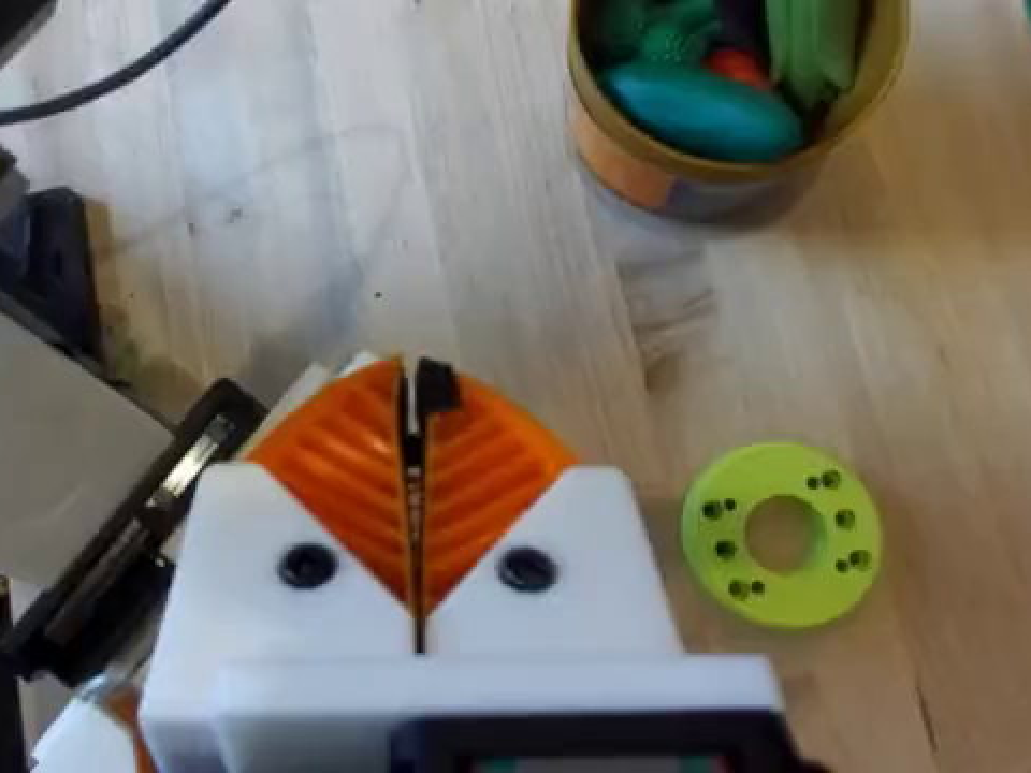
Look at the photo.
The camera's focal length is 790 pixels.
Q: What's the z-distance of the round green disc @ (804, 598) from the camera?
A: roughly 37 centimetres
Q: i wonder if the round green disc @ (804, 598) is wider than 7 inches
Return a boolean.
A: false
